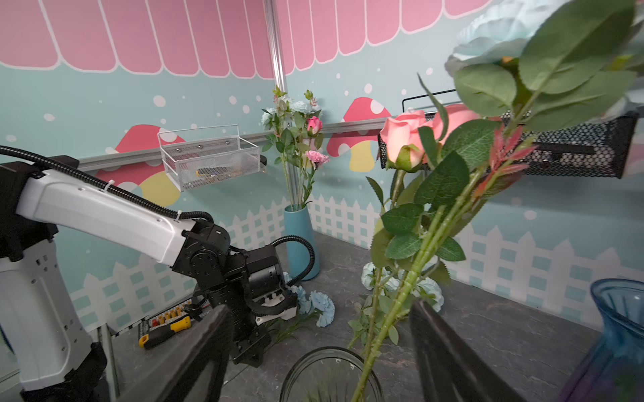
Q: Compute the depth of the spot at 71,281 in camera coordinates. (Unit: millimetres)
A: 571 mm.
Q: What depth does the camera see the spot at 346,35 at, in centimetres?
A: 72.0 cm.
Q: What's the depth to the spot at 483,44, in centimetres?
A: 14.4 cm.
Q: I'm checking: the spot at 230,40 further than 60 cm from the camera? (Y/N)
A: Y.
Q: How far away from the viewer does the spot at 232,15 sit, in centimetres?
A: 78.1 cm.
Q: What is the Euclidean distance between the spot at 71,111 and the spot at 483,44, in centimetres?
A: 80.5 cm.
